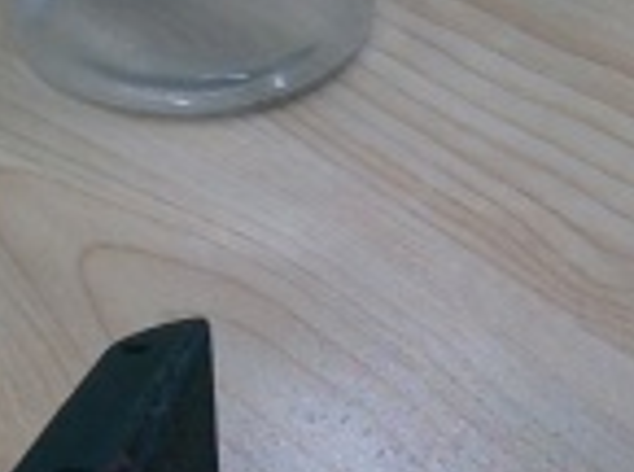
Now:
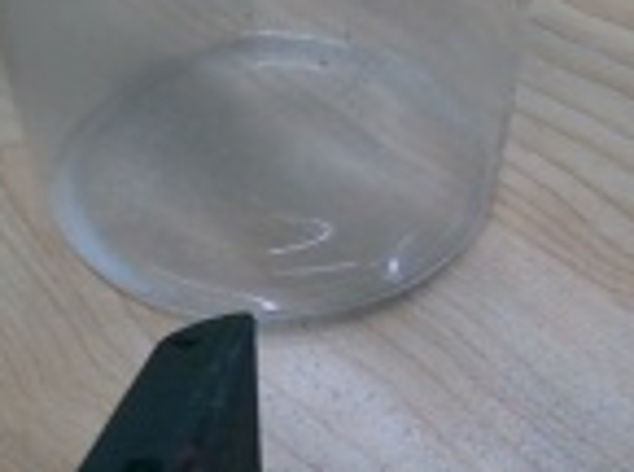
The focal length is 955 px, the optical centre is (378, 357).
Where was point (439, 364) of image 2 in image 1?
[411, 388]
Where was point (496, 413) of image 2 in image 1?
[467, 435]
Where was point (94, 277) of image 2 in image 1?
[72, 302]
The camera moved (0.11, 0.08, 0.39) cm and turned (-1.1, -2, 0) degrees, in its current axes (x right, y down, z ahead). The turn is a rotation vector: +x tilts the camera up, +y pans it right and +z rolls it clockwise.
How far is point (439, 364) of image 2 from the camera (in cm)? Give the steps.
Match in image 1: (411, 388)
Lens distortion: small
With the camera's turn undone = (411, 388) rotated by (1.1, 2, 0) degrees = (444, 370)
Parallax in y = 370 - 364 = 6 px, too small to triangulate
Depth by eye ≈ 14.4 cm
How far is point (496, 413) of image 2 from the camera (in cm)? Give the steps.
Match in image 1: (467, 435)
Lens distortion: small
With the camera's turn undone = (467, 435) rotated by (1.1, 2, 0) degrees = (501, 417)
Parallax in x = 501 - 496 = 5 px, too small to triangulate
Depth by eye ≈ 13.9 cm
